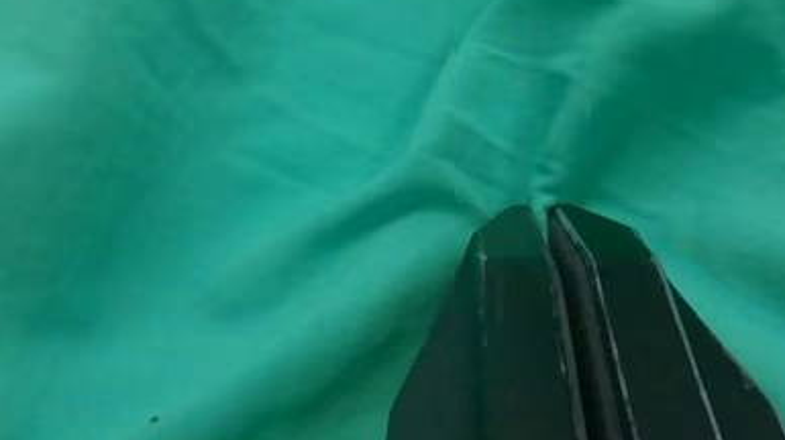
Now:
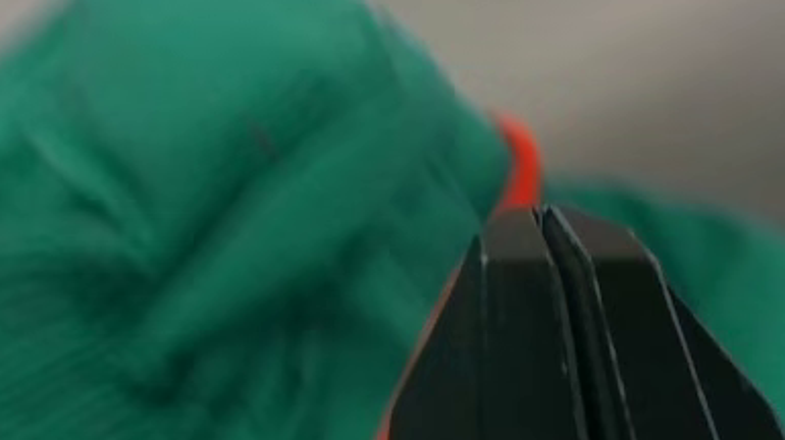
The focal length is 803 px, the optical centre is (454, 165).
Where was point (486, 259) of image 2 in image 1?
on the gripper
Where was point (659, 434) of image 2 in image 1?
on the gripper
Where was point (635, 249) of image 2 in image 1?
on the gripper
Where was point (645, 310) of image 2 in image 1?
on the gripper
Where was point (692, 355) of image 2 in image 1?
on the gripper
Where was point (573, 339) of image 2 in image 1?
on the gripper
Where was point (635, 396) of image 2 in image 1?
on the gripper
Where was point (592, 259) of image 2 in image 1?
on the gripper
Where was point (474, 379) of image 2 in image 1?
on the gripper
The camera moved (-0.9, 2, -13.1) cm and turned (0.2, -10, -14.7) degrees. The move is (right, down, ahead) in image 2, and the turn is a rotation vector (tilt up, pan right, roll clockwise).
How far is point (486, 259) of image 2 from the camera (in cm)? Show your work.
Same point in image 1: it moves with the camera, so can't triangulate
Depth by eye ≈ 7.5 cm
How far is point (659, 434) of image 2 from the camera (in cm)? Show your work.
Same point in image 1: it moves with the camera, so can't triangulate
Depth by eye ≈ 6.0 cm
